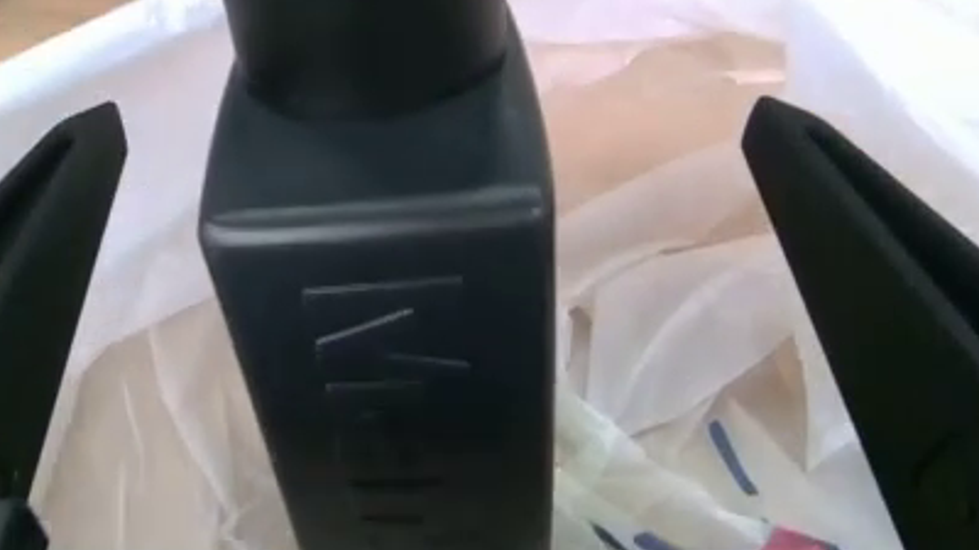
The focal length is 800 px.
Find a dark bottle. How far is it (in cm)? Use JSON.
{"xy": [375, 211], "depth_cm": 7.6}
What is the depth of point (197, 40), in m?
0.137
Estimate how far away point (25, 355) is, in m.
0.087
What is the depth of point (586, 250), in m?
0.187
